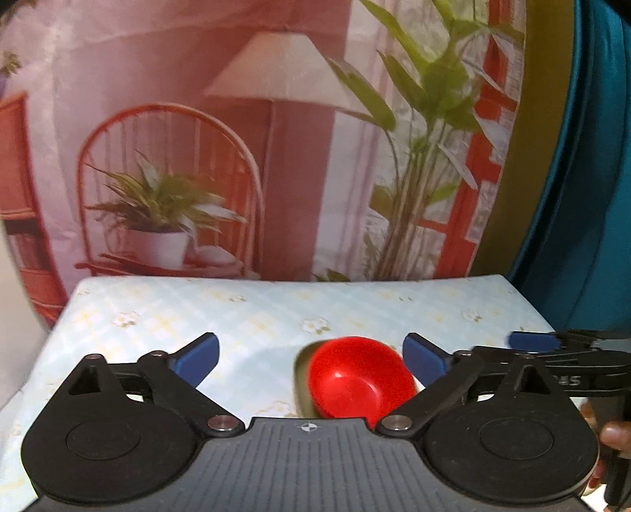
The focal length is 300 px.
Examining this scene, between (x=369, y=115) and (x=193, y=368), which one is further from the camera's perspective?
(x=369, y=115)

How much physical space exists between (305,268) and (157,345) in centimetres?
34.8

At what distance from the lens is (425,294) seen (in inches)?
21.86

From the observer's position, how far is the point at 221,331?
41.7cm

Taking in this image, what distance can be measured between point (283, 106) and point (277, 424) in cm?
48.4

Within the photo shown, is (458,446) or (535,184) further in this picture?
(535,184)

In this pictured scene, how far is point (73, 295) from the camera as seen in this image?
424 mm

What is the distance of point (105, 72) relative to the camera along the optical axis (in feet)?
1.140

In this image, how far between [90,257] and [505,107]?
0.978 metres

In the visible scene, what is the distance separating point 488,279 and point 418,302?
25.7 cm

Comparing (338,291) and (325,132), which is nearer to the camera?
(325,132)

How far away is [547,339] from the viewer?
0.188m

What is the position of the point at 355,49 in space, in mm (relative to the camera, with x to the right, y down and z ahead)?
(79, -359, 389)

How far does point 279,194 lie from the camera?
0.529 m

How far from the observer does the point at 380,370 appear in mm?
322

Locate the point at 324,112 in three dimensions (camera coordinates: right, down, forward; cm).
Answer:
(2.8, -25.8, 45.0)

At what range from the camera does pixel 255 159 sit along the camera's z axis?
48.5 centimetres
